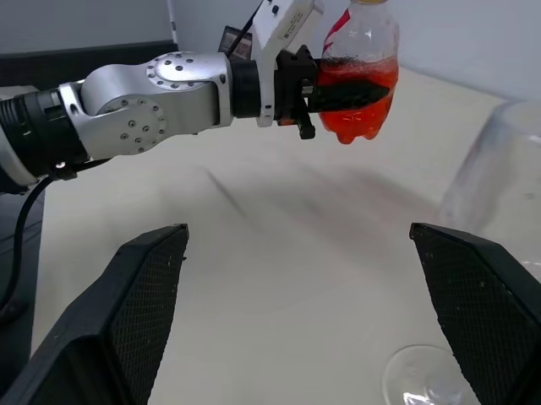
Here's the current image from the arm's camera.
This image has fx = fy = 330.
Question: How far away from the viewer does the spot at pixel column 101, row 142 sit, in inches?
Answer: 10.0 in

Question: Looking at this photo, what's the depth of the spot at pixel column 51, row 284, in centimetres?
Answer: 29.4 cm

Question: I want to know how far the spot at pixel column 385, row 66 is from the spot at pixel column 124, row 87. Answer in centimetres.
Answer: 20.7 cm

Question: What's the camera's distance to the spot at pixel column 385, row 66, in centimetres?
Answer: 27.4 cm

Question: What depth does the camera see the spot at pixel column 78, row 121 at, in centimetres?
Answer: 23.9 cm

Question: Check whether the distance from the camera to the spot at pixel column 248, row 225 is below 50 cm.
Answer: yes

